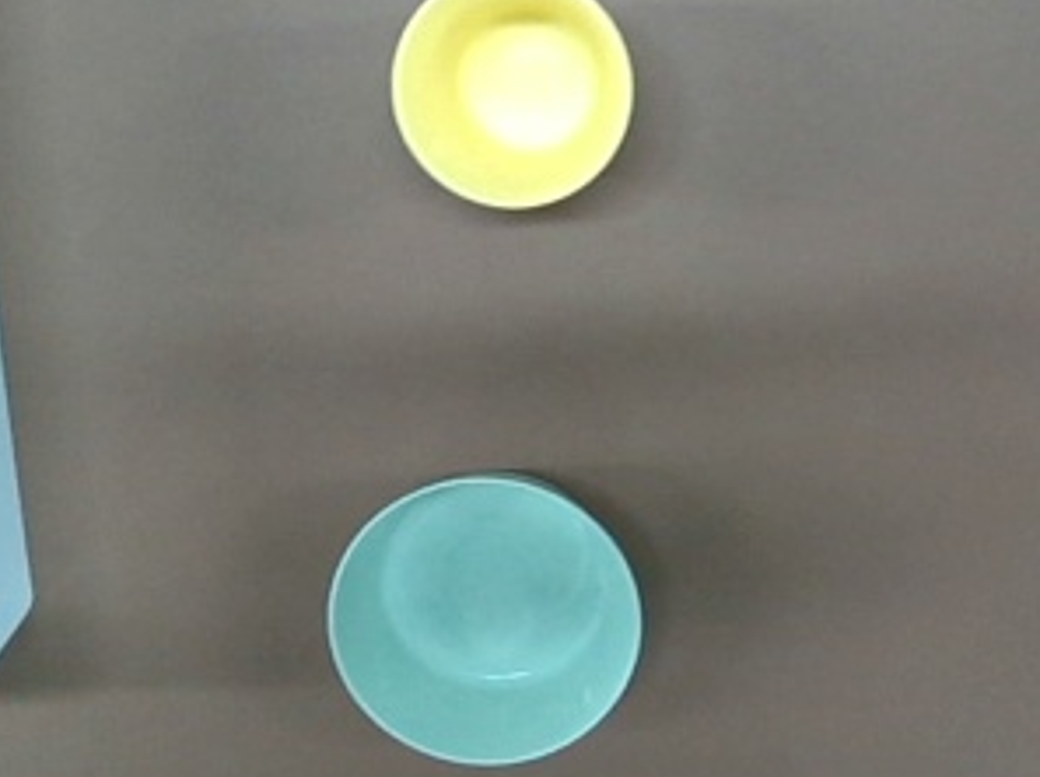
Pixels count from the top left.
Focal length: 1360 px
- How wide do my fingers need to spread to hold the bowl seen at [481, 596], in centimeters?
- About 12.0 centimeters
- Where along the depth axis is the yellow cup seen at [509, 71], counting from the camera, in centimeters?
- About 51.4 centimeters
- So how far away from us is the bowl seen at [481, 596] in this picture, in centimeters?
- About 57.0 centimeters
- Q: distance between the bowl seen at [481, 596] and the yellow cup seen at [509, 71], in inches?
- About 8.5 inches
